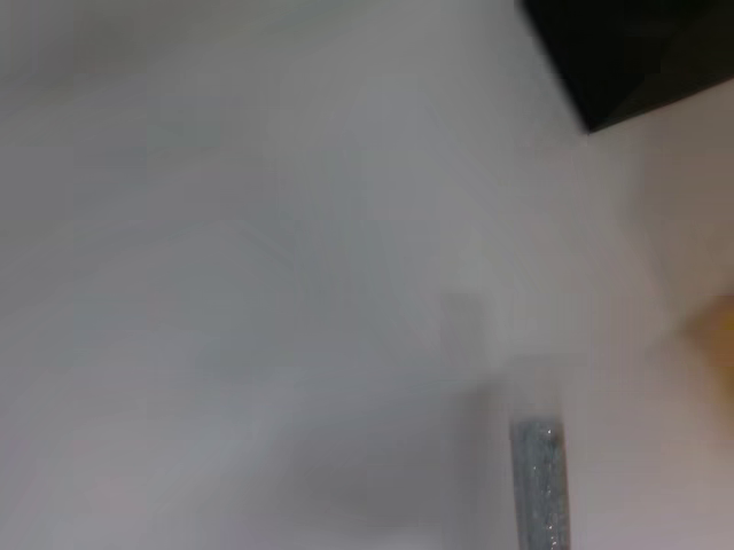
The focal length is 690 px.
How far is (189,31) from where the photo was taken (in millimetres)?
243

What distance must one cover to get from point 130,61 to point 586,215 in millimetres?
166

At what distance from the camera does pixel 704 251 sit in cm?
24.8

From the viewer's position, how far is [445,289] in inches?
9.13

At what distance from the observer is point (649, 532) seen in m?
0.220

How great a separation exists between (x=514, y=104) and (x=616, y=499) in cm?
13.9

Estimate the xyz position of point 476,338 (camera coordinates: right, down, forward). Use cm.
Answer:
(3.4, 2.0, 22.9)

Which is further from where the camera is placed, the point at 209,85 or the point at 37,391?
the point at 209,85

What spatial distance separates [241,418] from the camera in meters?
0.212

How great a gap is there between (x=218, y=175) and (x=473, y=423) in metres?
0.116

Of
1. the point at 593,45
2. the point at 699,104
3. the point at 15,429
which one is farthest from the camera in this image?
the point at 699,104

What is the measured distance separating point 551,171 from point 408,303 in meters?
0.072

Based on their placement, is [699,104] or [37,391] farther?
[699,104]

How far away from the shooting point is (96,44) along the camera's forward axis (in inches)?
9.35

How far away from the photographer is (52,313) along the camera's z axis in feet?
0.698

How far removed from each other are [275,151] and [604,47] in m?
0.113

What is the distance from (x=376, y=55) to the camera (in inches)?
9.88

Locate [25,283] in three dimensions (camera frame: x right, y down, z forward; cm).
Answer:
(-10.6, 0.2, 21.4)

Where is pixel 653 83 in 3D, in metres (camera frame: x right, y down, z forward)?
(0.090, -0.063, 0.226)

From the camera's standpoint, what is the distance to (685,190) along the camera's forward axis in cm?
25.4

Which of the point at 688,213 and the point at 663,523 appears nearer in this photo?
the point at 663,523

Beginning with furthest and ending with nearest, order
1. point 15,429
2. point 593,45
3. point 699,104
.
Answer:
point 699,104 → point 593,45 → point 15,429

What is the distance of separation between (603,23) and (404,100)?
0.228ft
